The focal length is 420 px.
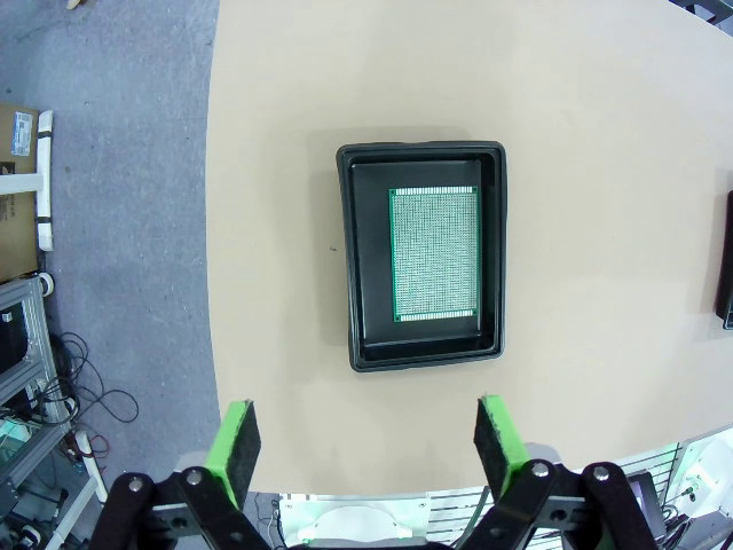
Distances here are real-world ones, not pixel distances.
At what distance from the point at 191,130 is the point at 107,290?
600 mm

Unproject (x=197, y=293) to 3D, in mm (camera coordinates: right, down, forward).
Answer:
(-528, 42, 1217)

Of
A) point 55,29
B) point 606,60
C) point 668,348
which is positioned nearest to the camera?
point 606,60

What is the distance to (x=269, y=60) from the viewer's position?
311 mm

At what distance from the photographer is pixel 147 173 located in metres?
1.110

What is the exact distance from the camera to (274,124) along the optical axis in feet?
1.067

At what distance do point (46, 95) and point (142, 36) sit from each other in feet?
1.373

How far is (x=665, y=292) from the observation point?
396 millimetres

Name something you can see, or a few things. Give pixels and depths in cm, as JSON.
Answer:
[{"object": "flat BCB", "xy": [434, 256], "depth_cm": 36.0}]

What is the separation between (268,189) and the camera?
0.338 metres

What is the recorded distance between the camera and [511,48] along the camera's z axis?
32.3 centimetres

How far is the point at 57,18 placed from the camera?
3.047 ft

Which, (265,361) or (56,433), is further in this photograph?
(56,433)

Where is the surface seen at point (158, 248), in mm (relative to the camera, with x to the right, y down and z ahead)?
(-647, -101, 1172)

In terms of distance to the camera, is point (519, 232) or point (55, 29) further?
point (55, 29)

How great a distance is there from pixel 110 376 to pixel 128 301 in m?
0.317

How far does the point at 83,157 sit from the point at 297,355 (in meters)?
1.198

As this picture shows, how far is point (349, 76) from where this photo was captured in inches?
12.63
